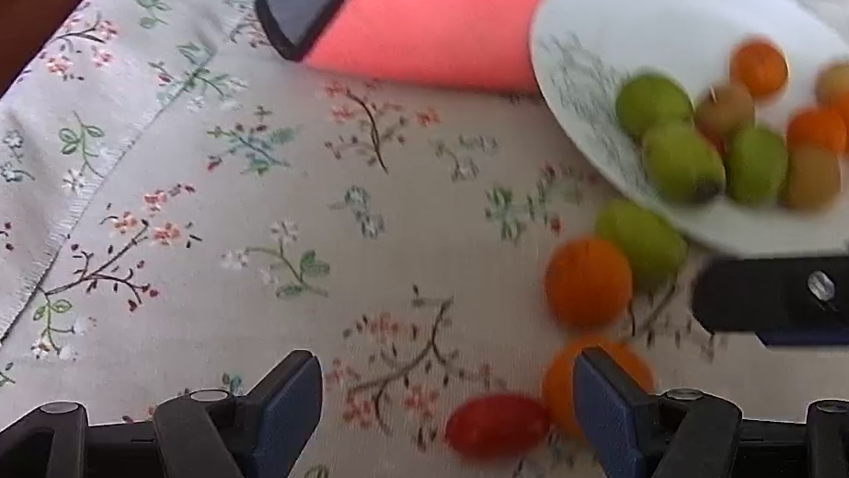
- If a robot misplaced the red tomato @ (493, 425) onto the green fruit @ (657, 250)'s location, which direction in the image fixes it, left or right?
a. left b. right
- a.
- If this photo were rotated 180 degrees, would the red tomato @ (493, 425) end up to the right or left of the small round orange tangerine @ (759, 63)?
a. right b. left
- a.
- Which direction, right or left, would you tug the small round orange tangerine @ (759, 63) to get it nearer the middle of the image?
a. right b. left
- b.
